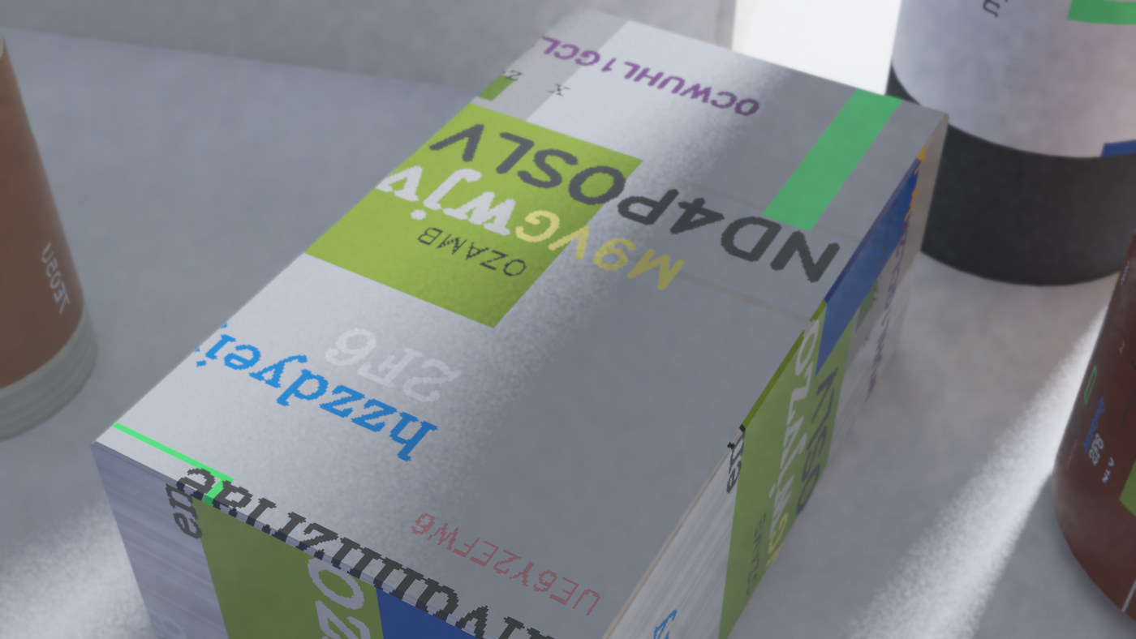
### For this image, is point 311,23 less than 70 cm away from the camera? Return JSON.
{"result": true}

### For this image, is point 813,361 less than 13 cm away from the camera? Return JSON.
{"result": false}

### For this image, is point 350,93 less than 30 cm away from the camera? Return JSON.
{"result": false}

